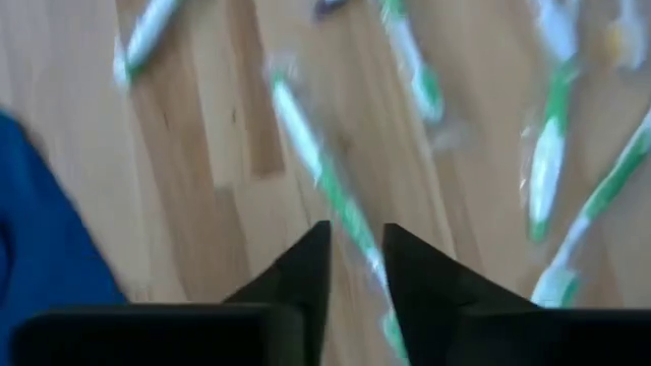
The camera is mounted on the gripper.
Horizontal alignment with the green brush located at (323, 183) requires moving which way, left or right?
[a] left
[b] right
[a] left
